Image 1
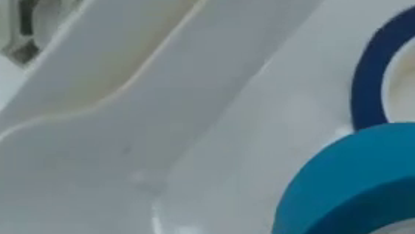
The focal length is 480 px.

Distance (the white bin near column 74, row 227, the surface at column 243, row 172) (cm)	6.4
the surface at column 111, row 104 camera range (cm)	14.0
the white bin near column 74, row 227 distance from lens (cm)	14.1
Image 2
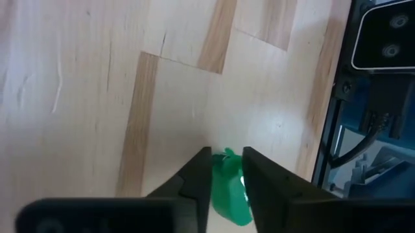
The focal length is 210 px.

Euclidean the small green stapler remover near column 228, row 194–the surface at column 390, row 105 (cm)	12.5
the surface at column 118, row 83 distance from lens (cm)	9.0
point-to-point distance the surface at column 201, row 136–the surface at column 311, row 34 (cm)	10.2
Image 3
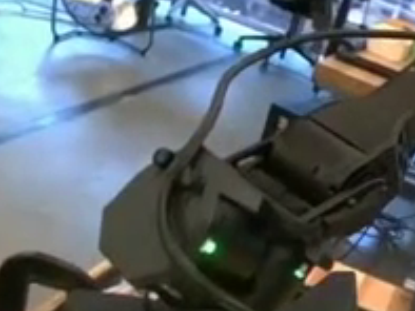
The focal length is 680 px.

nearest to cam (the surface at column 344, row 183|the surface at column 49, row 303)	surface at column 344, row 183
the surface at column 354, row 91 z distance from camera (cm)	192.8
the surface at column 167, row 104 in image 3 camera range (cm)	373.9
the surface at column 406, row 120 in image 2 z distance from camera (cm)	13.5
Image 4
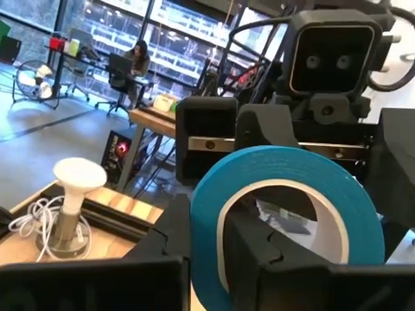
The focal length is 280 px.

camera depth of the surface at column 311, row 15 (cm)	17.8
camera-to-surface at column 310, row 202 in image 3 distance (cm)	40.1
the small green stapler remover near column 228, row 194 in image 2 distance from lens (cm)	10.0
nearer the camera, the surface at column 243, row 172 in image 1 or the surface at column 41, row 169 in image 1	surface at column 41, row 169 in image 1
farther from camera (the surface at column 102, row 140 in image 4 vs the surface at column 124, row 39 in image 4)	surface at column 124, row 39 in image 4
